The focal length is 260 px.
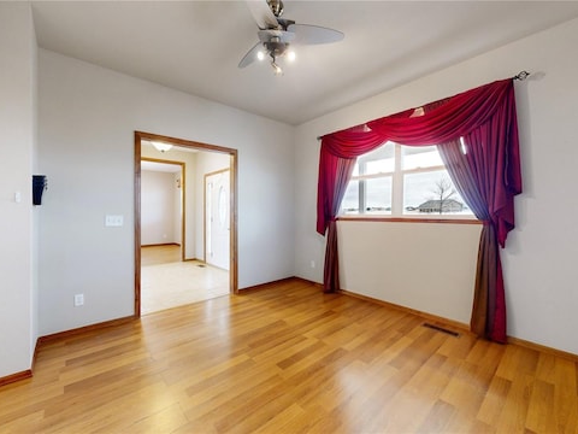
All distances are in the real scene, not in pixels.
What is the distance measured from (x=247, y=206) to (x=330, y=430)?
2946mm

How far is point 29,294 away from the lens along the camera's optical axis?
5.88 ft

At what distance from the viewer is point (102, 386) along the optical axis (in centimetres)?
175

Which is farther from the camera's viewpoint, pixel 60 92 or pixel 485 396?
pixel 60 92

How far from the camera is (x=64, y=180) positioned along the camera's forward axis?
2393 mm

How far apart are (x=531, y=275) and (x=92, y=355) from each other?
385 centimetres

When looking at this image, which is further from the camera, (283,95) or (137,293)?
(283,95)

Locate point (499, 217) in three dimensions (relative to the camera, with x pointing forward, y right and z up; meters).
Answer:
(2.47, 1.87, 0.00)

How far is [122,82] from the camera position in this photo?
273 cm

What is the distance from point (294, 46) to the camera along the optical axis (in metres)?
2.20

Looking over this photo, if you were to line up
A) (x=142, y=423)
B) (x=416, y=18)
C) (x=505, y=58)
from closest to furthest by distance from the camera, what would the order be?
1. (x=142, y=423)
2. (x=416, y=18)
3. (x=505, y=58)

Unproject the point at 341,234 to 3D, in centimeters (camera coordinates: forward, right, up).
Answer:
(385, 74, -25)

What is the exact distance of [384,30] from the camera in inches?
86.1

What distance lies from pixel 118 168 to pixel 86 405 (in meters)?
2.13

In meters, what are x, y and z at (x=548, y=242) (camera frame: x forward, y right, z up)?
(2.33, 2.17, -0.22)

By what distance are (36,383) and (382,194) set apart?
3749 millimetres

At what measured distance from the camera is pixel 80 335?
2.45 m

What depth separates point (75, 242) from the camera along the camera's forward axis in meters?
2.46

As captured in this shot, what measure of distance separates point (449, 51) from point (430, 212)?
5.19ft

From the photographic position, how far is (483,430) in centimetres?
152

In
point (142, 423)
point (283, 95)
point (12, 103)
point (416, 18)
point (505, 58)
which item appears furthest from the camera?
point (283, 95)

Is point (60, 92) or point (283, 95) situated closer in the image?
point (60, 92)

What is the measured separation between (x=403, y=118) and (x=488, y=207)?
1.29 metres
